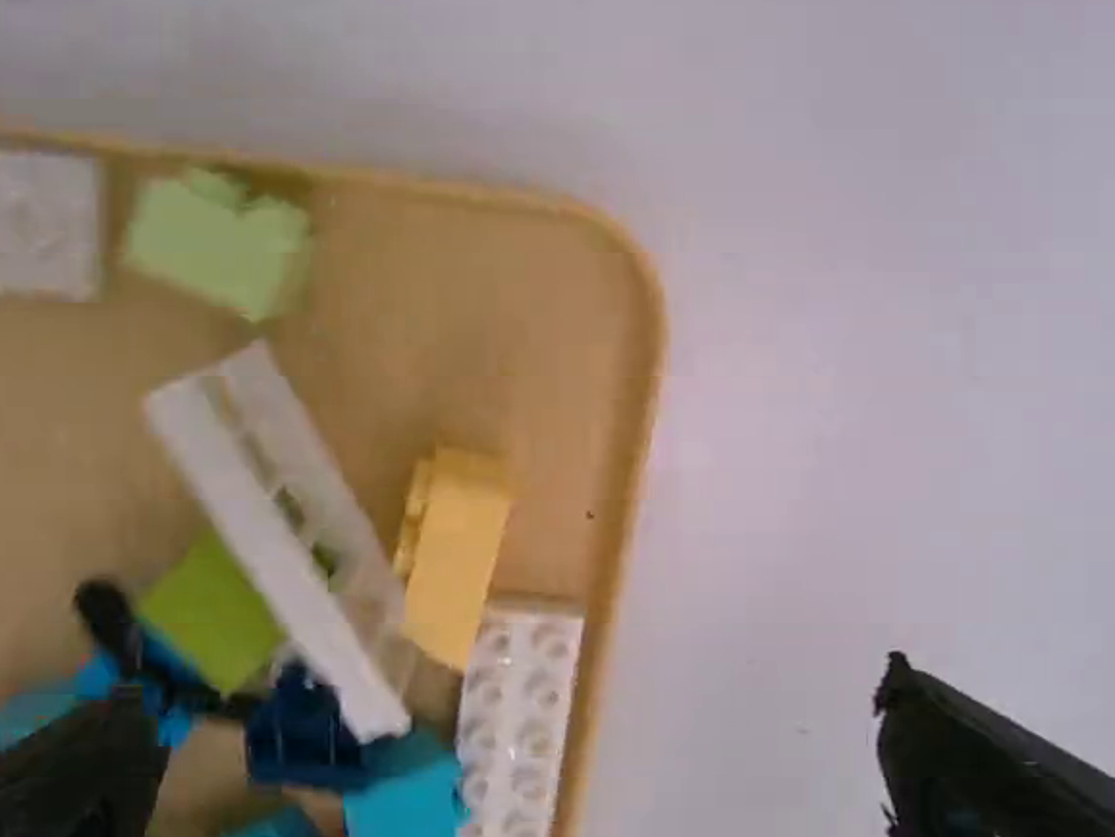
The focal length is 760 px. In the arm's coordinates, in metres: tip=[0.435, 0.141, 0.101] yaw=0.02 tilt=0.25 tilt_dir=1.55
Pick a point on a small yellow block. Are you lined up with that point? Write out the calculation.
Small yellow block: pixel (462, 490)
Spot straight below the gripper: (513, 512)
Offset right in the picture ≈ -0.012 m
Offset up in the picture ≈ 0.006 m
Picture right, in the arm's axes = (cos(yaw), sin(yaw)) = (cos(0.02), sin(0.02)) = (1.000, 0.020)
Picture up, in the arm's axes = (-sin(yaw), cos(yaw)) = (-0.020, 1.000)
Move = offset right × picture right + offset up × picture up = -0.012 × (1.000, 0.020) + 0.006 × (-0.020, 1.000) = (-0.012, 0.006) m
New position = tip + move = (0.435, 0.141) + (-0.012, 0.006) = (0.423, 0.147) m
Length of the move = √((-0.012)² + 0.006²) = 0.013 m
Lined up (within 0.02 m)? 0.013 < 0.02, so yes
